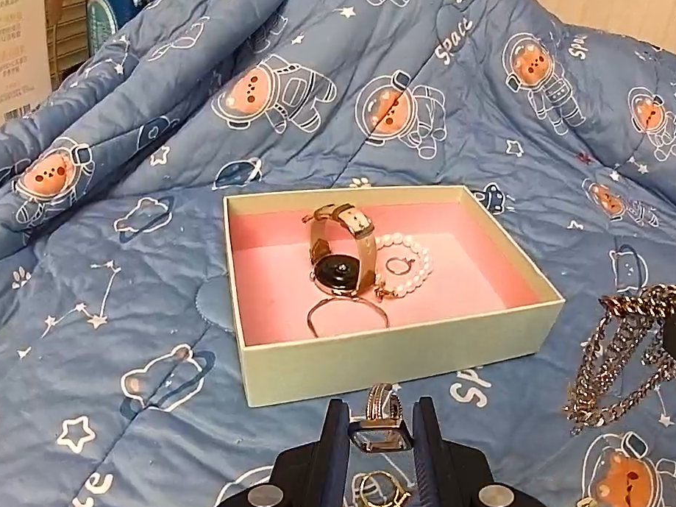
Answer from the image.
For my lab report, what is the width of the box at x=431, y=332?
0.212 m.

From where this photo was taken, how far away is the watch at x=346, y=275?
0.318 m.

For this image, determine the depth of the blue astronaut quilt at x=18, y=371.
0.201 m.

